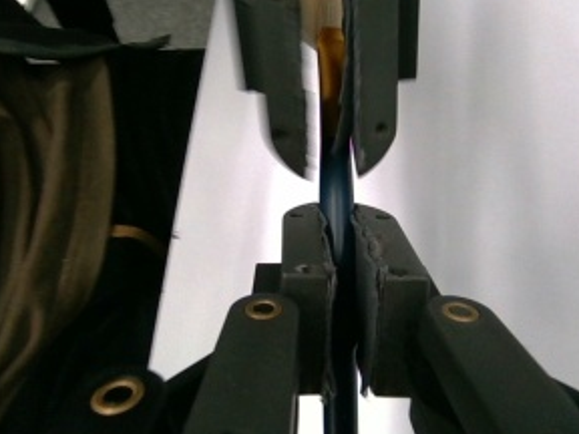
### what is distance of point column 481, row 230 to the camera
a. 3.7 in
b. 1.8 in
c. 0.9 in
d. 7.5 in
d. 7.5 in

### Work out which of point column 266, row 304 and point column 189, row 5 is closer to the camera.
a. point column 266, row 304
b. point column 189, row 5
a. point column 266, row 304

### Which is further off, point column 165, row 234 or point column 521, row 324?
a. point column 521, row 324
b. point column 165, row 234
b. point column 165, row 234

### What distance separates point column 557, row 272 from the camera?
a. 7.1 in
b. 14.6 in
a. 7.1 in

